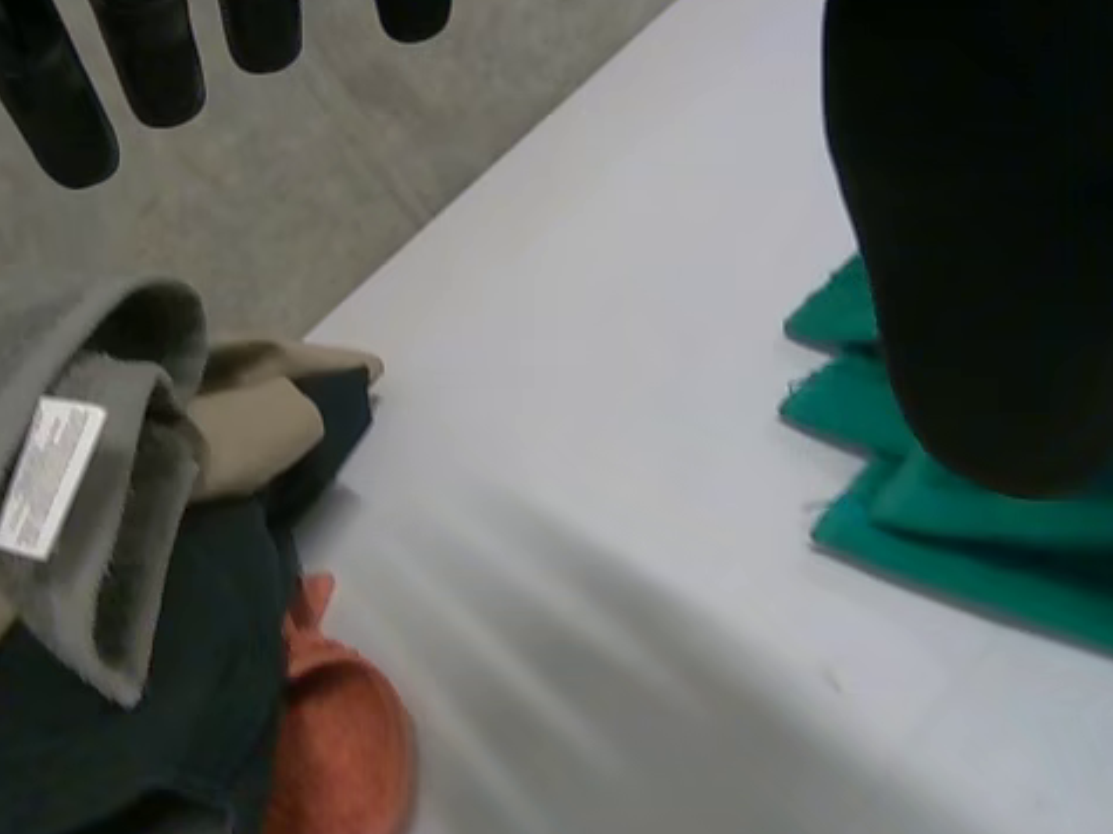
**Question:** Need to know how long the white sewn-in label at (69,425) is before moving on. Roughly is fine. Write numbers in words.
**Answer:** five centimetres

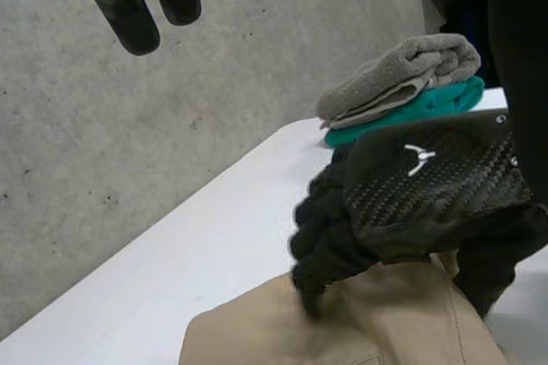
**Question:** Need to know how long the grey towel at (438,59) is before moving on. Roughly is fine. Write numbers in words.
**Answer:** twenty-five centimetres

